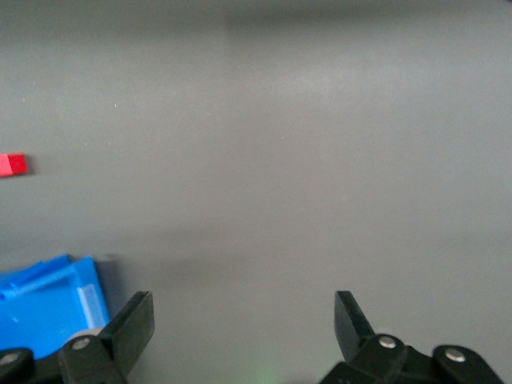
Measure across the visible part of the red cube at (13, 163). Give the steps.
True size ≈ 4.0 cm
Edge pixels: (13, 154), (14, 175)
Size in pixels = sqrt((14 - 13)^2 + (175 - 154)^2) = 21 px
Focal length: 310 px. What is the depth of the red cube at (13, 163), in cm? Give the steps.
Depth = focal length * true size / size in pixels = 310 * 4.0 / 21 = 59.0 cm
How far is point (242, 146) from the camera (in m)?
0.575
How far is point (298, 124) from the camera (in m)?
0.567
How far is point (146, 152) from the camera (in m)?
0.577
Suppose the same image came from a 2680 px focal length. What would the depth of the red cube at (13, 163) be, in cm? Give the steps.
Depth = focal length * true size / size in pixels = 2680 * 4.0 / 21 = 510.5 cm
